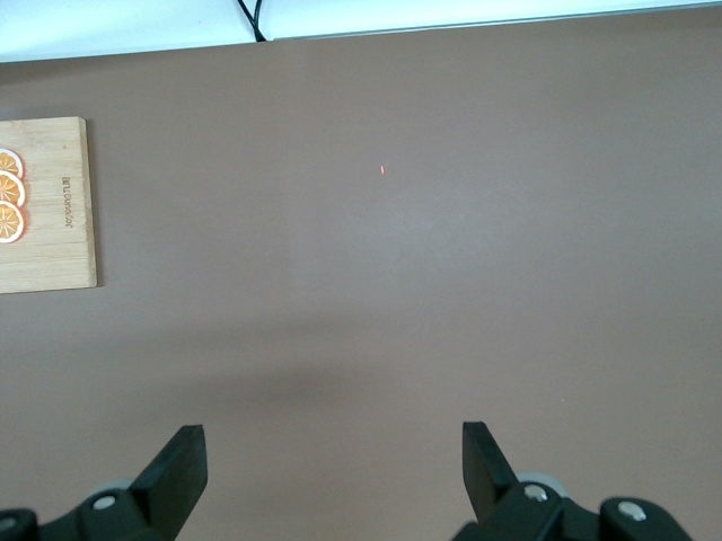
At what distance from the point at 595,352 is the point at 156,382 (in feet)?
2.031

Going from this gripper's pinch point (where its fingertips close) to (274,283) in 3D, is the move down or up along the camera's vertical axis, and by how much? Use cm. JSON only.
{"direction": "up", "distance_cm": 4.4}

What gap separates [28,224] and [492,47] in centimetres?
68.4

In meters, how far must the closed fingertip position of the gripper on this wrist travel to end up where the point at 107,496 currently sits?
0.078

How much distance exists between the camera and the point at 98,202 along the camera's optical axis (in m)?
0.609

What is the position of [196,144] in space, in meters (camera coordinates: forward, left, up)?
(0.607, 0.233, 0.178)

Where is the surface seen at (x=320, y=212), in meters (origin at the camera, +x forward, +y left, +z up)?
(0.607, 0.060, 0.083)

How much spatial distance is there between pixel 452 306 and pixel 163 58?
533 mm

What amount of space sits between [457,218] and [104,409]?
1.861 feet

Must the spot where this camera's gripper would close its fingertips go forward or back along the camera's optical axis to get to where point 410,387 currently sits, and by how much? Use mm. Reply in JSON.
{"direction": "forward", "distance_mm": 447}

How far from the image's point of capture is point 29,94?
607mm

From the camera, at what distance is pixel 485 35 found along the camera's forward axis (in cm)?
60.1

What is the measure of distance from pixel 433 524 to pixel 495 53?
2.189ft

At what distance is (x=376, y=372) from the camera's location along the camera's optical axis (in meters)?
0.611

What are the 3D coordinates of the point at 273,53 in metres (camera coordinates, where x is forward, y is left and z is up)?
(0.604, 0.126, 0.305)

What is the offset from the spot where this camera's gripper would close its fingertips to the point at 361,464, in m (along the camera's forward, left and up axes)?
(0.449, -0.008, -0.212)

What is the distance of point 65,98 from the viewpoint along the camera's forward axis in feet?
1.992

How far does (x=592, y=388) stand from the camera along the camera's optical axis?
60.8 centimetres

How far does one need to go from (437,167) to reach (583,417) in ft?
1.336

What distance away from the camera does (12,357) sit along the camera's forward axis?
2.014 ft

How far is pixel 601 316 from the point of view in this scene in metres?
0.607

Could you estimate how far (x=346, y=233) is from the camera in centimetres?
60.8
